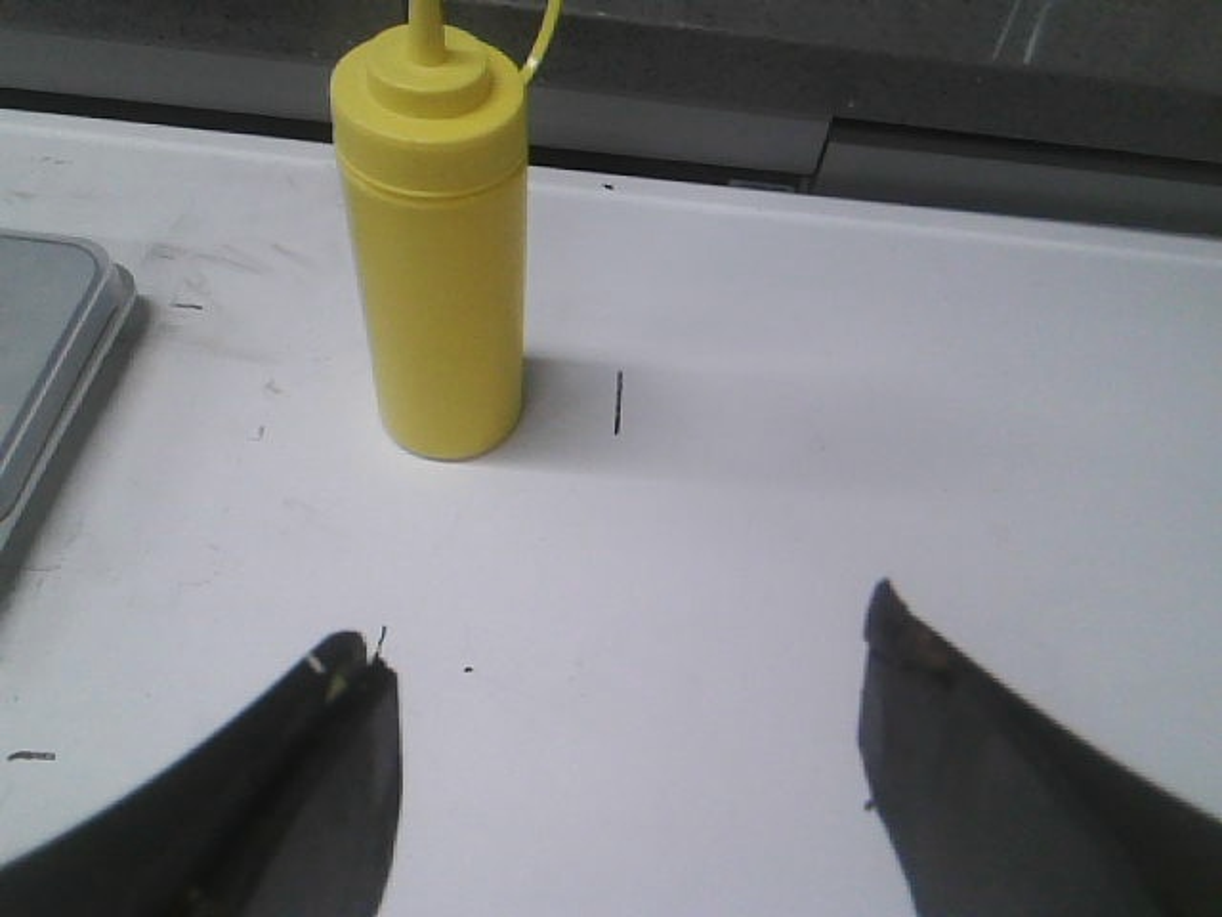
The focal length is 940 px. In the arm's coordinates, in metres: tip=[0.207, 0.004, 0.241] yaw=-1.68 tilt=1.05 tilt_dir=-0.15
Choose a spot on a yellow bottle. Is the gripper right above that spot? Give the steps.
Yellow bottle: pixel (426, 100)
Spot straight below the gripper: below the image
Gap right in the image ≈ -0.052 m
Gap up in the image ≈ 0.203 m
Image right, in the arm's axes = (cos(yaw), sin(yaw)) = (cos(-1.68), sin(-1.68)) = (-0.109, -0.994)
Image up, in the arm's axes = (-sin(yaw), cos(yaw)) = (0.994, -0.109)
Move = gap right * image right + gap up * image up = -0.052 * (-0.109, -0.994) + 0.203 * (0.994, -0.109) = (0.207, 0.030) m
New position = tip + move = (0.207, 0.004) + (0.207, 0.030) = (0.414, 0.034) m
Distance to move = sqrt(0.207^2 + 0.030^2) = 0.209 m
Lined up (within 0.02 m)? 0.209 >= 0.02, so no
